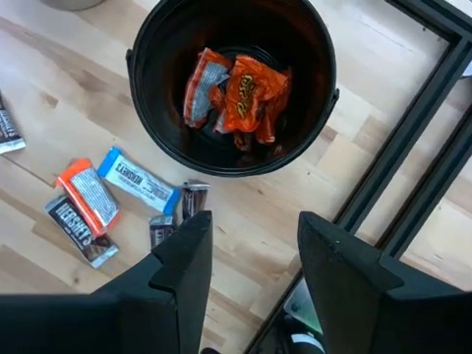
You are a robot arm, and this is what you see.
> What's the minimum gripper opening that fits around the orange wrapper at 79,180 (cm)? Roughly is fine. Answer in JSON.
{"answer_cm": 4}
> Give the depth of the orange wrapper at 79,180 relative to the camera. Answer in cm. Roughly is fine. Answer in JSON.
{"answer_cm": 34}
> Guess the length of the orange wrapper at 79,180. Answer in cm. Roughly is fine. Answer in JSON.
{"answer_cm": 8}
